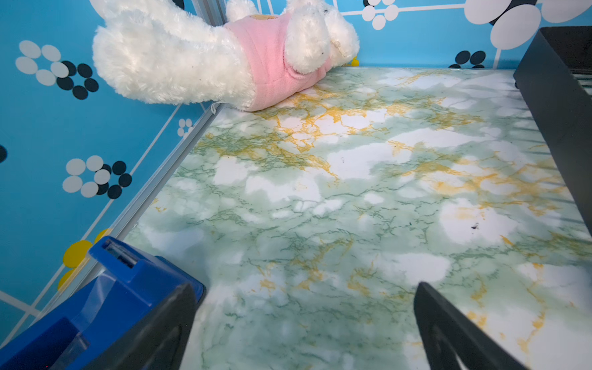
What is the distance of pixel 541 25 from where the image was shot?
0.30 metres

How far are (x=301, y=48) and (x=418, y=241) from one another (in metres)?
0.21

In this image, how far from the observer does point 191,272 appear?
0.21 m

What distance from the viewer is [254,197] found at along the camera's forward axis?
24.6cm

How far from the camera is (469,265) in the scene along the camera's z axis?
0.581 ft

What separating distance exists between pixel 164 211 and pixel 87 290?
0.10 metres

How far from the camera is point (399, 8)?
328 mm

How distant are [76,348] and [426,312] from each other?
19.2 centimetres

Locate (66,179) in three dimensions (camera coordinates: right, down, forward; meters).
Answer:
(-0.253, -0.006, 0.253)

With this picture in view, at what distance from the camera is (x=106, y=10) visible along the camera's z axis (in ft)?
0.80

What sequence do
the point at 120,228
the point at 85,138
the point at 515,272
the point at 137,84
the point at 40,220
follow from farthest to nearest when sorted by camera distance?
the point at 120,228, the point at 85,138, the point at 40,220, the point at 137,84, the point at 515,272

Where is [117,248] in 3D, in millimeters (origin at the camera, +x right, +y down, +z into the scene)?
(-116, 38, 152)

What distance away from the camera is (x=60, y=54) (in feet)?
0.74

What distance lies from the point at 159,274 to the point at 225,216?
0.09 metres

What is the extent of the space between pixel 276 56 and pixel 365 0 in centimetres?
19.1

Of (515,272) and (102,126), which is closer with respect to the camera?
(515,272)

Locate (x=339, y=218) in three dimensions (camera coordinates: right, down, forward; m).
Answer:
(0.042, 0.029, 0.216)

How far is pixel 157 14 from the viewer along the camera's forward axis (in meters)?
0.25

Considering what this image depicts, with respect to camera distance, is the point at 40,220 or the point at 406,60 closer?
the point at 40,220

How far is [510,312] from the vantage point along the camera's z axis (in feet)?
0.52

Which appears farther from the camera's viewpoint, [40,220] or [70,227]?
[70,227]

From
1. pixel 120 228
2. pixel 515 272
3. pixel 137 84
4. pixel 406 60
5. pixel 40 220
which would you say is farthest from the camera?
pixel 406 60

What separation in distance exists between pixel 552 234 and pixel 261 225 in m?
0.24
